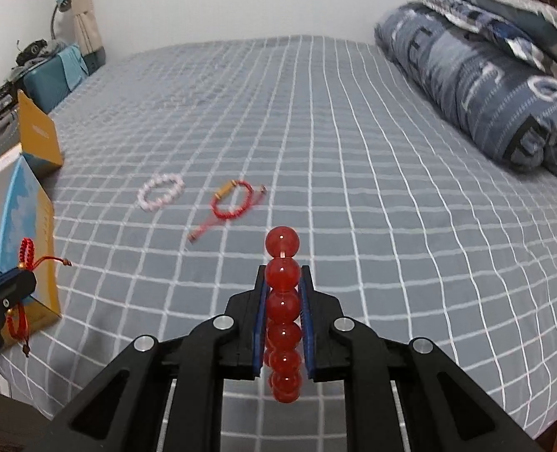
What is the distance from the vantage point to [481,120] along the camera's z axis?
0.386 metres

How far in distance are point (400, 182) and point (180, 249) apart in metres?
0.318

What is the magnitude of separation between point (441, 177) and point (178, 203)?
1.333 ft

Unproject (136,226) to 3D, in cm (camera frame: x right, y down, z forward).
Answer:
(-18.8, 0.3, 30.2)

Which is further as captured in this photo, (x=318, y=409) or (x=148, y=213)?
(x=148, y=213)

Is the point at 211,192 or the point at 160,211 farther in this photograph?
the point at 211,192

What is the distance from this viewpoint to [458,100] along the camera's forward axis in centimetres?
44.7

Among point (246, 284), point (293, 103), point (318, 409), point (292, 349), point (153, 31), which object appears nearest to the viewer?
point (292, 349)

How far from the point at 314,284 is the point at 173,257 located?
0.159 m

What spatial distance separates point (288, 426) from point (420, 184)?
1.178 feet

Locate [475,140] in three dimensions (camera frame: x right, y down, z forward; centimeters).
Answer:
(46.8, -19.7, 45.2)

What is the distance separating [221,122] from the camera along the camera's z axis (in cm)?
50.1

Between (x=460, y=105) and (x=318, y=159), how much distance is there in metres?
0.415

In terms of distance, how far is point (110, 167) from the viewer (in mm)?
399

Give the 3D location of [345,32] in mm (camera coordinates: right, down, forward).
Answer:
(293, -855, 868)

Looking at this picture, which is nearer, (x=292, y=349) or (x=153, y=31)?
(x=292, y=349)

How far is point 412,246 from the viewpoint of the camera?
0.276 m

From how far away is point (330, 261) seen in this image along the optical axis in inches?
10.61

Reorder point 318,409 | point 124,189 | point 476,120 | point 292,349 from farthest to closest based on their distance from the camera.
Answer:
1. point 476,120
2. point 124,189
3. point 318,409
4. point 292,349

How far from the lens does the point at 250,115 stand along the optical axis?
523 millimetres

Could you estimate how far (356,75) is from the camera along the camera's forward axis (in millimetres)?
708

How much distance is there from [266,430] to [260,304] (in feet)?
0.506

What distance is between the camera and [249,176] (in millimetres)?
367
